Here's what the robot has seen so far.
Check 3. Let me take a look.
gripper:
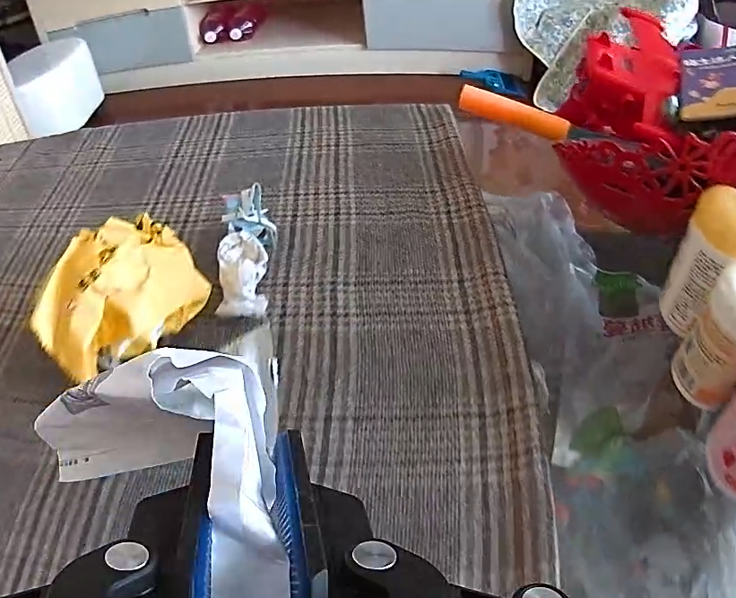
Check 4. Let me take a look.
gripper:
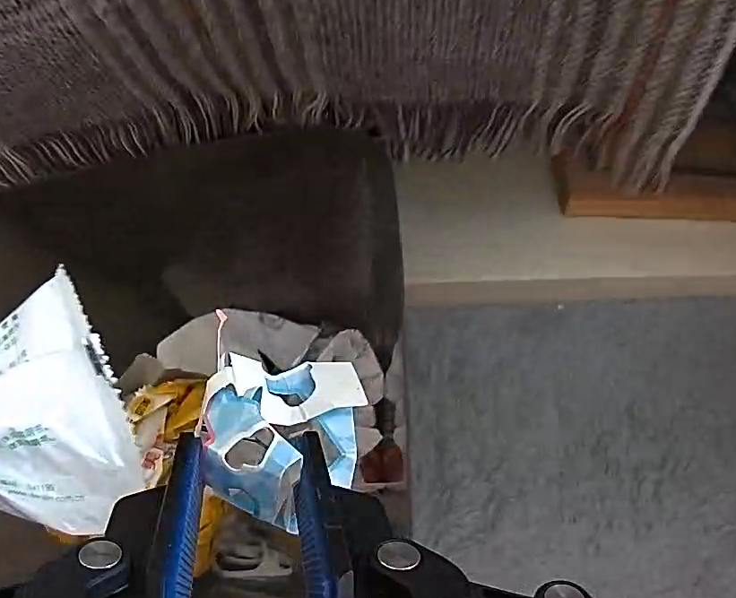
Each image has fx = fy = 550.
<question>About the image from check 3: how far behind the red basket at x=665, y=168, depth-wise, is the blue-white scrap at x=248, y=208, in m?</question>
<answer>0.067 m</answer>
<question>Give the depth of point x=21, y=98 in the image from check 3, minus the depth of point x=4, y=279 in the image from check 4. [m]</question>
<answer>0.919 m</answer>
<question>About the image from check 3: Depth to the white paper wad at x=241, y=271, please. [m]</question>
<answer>0.351 m</answer>
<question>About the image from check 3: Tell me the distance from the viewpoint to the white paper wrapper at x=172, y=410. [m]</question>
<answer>0.108 m</answer>
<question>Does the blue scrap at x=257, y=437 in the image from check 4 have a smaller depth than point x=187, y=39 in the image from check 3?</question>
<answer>Yes</answer>
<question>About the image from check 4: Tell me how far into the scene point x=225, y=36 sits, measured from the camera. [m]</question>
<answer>0.126 m</answer>
